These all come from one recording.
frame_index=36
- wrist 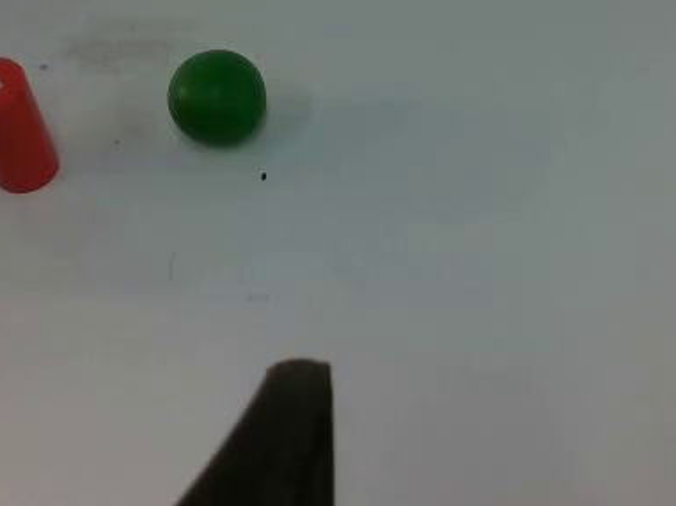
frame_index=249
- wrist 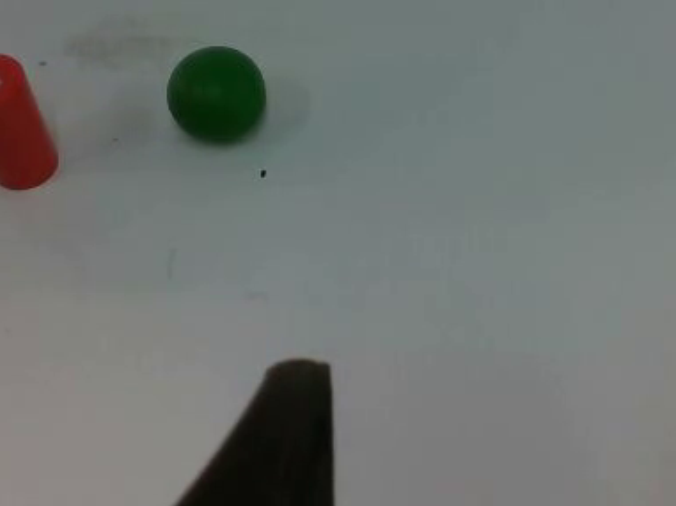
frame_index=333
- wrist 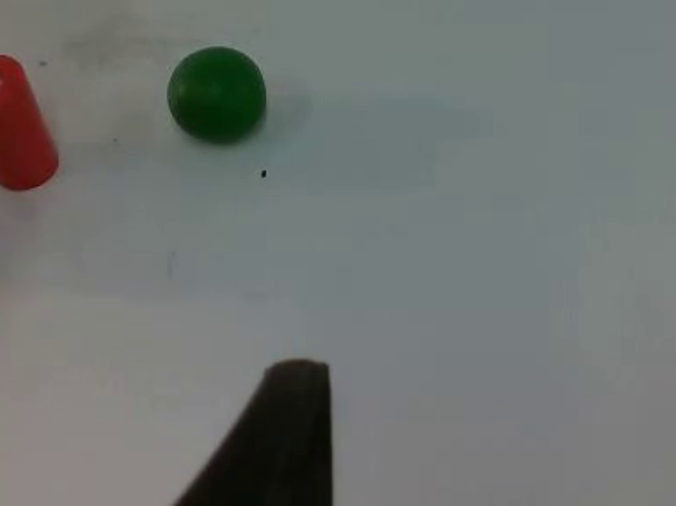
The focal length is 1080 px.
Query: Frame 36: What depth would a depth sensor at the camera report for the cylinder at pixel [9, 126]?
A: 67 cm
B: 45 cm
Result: B: 45 cm
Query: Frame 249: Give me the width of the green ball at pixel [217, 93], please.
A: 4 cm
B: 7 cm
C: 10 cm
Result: A: 4 cm
